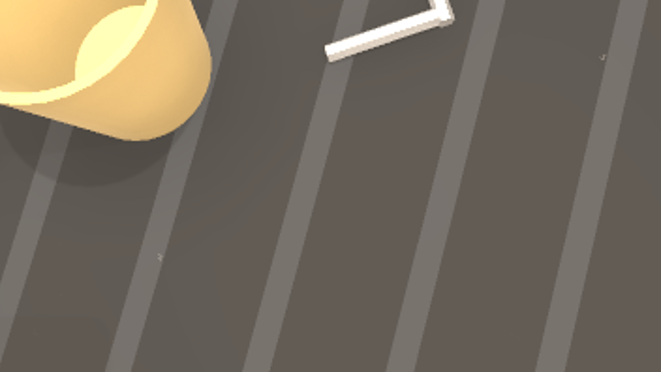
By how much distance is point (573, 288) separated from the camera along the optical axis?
29.0cm

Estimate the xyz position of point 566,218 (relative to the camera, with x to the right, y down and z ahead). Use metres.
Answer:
(0.074, 0.010, 0.294)

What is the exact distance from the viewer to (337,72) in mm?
316

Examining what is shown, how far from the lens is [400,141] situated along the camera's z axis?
0.308m

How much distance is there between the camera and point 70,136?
0.327m

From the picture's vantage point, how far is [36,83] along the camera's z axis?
0.978ft

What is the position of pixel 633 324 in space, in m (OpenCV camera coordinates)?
(0.093, 0.042, 0.285)

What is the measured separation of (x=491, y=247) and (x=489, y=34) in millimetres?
71

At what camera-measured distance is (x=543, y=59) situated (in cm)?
30.6

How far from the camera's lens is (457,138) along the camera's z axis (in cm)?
30.5

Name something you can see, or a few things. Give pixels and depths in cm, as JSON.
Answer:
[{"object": "cup", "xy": [59, 2], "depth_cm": 31.0}, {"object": "hex key", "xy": [402, 25], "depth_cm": 31.0}]

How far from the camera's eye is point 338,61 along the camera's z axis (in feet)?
1.040
